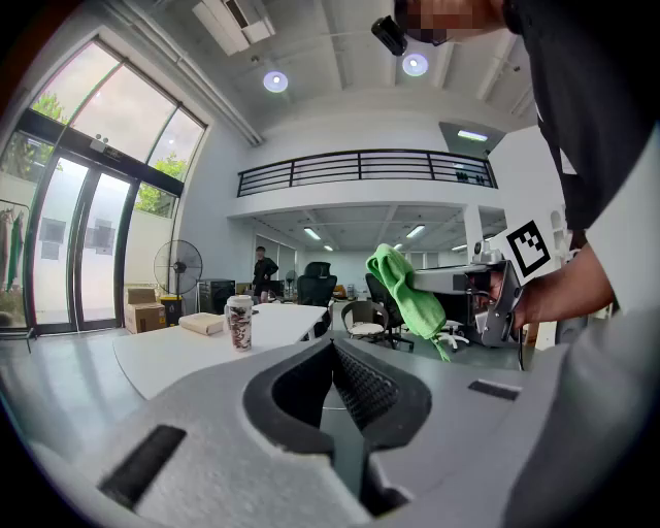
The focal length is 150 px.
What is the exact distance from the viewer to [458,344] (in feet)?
5.519

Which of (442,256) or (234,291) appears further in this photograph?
(442,256)

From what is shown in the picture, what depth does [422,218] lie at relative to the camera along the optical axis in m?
3.984

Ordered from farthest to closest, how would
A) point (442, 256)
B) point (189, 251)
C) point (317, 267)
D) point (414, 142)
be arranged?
point (442, 256) → point (414, 142) → point (189, 251) → point (317, 267)

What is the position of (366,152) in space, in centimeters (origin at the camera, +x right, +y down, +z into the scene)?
(82.3, -244.6, 300.0)

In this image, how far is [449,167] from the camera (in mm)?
2603

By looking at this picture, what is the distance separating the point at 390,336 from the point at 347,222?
11.350ft

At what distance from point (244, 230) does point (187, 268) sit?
2430 millimetres

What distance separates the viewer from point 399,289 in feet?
0.619

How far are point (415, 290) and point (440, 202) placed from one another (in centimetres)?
332.9

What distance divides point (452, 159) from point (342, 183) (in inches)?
105.16

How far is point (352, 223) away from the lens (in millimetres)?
4536

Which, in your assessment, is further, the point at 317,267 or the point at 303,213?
the point at 303,213

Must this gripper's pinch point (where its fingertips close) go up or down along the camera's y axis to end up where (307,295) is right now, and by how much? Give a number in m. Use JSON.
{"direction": "down", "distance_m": 0.311}

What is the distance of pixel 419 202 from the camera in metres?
2.674

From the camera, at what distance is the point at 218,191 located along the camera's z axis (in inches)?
119.38

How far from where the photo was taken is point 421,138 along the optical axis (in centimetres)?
278.9

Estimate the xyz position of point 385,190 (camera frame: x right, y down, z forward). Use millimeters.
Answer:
(1066, -1373, 2743)

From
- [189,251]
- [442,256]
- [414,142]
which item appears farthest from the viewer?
[442,256]

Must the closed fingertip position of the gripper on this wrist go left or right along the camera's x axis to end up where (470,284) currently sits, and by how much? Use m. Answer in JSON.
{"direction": "right", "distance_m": 0.152}

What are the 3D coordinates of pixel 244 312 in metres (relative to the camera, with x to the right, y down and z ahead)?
(-0.286, 0.174, 0.472)

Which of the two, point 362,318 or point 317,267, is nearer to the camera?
point 317,267

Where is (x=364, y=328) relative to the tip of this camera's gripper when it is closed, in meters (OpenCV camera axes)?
(0.392, 0.719, 1.570)

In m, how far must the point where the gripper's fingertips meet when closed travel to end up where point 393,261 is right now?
0.124

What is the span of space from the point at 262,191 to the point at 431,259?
23.132ft

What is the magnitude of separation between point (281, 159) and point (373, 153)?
90.24 inches

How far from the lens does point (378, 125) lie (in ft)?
9.898
